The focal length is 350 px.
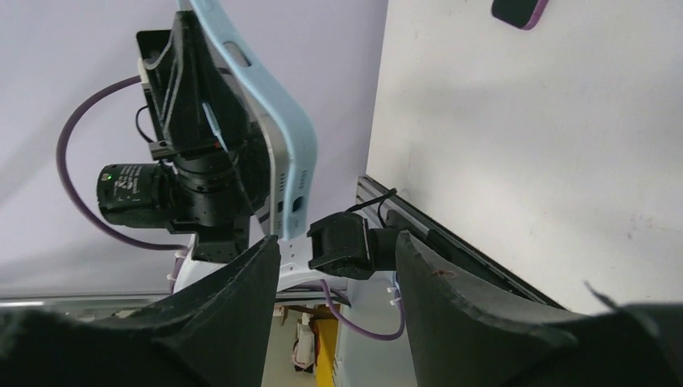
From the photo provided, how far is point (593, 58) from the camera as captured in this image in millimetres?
253

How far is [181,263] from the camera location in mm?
419

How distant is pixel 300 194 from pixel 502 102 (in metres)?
0.286

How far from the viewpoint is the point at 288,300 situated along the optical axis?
30.90 inches

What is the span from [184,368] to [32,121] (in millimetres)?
802

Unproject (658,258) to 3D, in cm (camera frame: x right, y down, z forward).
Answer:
(18.8, 3.7, 20.4)

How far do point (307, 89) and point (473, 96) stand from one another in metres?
0.414

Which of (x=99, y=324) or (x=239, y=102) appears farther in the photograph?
(x=239, y=102)

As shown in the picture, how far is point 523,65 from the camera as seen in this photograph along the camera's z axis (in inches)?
12.64

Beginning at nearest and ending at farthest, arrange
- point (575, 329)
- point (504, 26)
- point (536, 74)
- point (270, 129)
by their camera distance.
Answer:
point (575, 329) < point (270, 129) < point (536, 74) < point (504, 26)

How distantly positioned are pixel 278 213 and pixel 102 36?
682mm

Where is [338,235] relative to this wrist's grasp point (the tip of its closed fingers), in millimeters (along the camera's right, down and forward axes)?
(-3, 34, 321)

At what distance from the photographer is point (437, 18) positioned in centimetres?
48.7

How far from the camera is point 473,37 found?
40.1cm

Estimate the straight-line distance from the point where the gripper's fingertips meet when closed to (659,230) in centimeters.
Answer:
19.8

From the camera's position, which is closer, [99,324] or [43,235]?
[99,324]

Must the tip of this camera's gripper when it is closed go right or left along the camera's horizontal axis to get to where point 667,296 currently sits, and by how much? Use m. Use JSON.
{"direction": "right", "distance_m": 0.189}

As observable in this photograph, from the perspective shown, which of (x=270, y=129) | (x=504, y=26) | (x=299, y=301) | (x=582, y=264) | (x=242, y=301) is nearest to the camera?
(x=242, y=301)

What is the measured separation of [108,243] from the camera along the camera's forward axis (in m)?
0.720

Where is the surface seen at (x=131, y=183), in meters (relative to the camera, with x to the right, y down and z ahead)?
(-0.189, -0.012, 0.310)

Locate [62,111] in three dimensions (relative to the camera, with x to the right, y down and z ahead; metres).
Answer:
(-0.517, -0.157, 0.635)

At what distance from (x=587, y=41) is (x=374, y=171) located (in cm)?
45.8

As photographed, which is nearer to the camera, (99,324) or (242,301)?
(99,324)

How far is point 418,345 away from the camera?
4.18 inches

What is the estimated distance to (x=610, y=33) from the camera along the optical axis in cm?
24.2

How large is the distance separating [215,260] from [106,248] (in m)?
0.488

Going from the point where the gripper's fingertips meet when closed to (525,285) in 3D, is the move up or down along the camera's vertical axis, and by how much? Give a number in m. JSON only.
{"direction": "down", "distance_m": 0.059}
